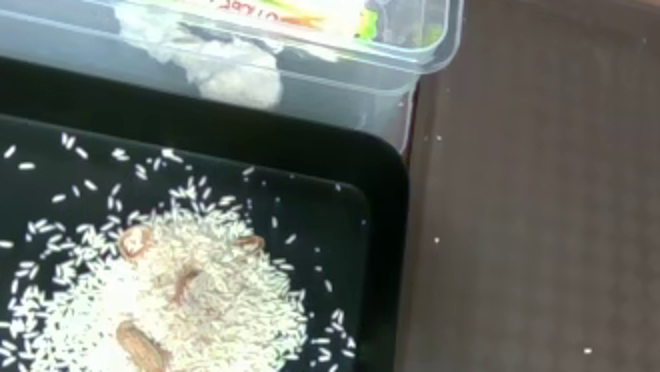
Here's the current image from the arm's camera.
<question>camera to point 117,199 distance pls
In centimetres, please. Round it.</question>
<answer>33</answer>
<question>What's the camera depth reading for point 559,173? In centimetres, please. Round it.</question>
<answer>38</answer>
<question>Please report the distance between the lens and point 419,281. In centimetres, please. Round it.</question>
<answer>34</answer>
